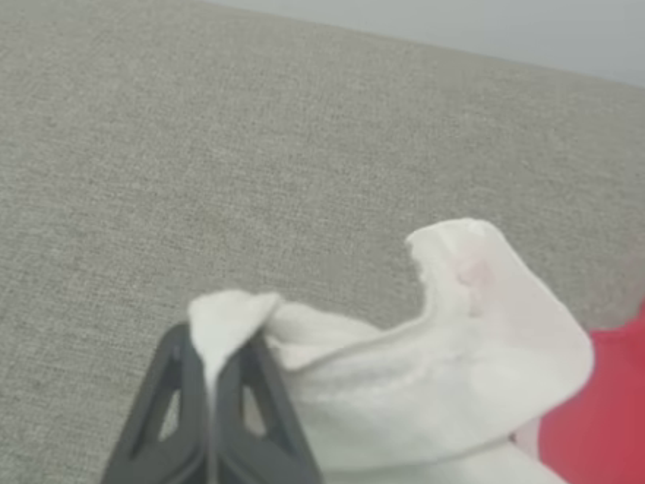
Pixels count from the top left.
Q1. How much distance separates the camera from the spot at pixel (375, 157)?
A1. Approximately 318 millimetres.

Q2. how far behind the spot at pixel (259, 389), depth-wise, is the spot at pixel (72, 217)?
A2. Approximately 164 millimetres.

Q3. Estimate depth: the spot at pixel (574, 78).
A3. Approximately 449 millimetres.

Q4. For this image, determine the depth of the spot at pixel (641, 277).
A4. Approximately 284 millimetres.

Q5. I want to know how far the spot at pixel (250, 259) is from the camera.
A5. Approximately 252 millimetres.

